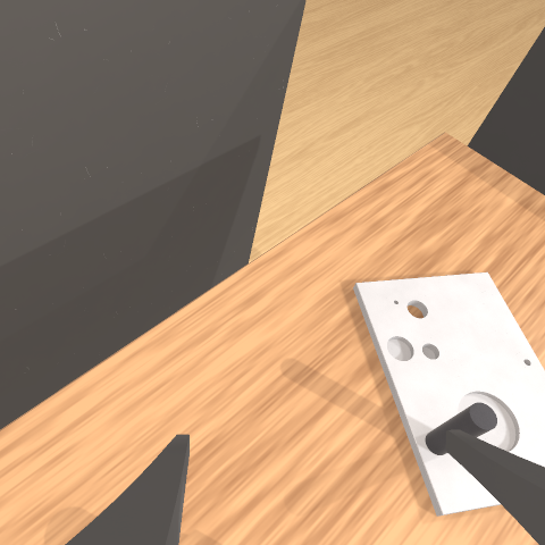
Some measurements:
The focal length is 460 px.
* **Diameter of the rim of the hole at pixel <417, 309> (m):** 0.02
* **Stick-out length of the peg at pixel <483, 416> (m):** 0.07
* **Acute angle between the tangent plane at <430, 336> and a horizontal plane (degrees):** 0
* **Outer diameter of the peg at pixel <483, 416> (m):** 0.02
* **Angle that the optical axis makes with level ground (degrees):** 53
